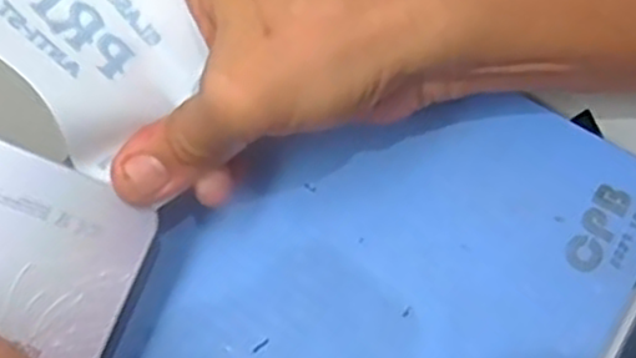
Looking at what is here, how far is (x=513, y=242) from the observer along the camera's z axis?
0.33 metres

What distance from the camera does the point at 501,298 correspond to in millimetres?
321

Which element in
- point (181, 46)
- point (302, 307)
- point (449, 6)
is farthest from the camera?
point (302, 307)

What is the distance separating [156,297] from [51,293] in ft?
0.18

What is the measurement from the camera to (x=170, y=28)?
298 millimetres

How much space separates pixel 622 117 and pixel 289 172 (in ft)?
0.46

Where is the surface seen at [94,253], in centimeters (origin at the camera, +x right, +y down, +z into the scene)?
(-7.5, 2.5, 29.6)

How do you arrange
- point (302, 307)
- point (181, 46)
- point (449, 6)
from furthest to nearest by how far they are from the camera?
point (302, 307)
point (181, 46)
point (449, 6)

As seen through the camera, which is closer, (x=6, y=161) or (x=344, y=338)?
(x=6, y=161)

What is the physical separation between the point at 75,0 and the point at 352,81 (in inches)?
3.92

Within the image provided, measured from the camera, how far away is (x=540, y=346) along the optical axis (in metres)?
0.32

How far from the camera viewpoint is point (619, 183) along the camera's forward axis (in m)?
0.33

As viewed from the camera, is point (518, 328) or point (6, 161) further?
point (518, 328)

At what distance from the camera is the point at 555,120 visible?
336mm

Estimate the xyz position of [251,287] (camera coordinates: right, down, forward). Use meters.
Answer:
(-0.025, 0.042, 0.334)

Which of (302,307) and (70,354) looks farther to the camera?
(302,307)

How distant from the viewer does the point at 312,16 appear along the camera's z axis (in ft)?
0.87

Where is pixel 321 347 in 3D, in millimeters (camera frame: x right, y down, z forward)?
(2, 63, 325)

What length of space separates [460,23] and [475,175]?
0.08 meters

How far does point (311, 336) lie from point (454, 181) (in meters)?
0.08

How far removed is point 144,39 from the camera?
29.9cm

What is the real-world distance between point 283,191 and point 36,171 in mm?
96

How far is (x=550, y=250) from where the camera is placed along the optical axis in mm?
323
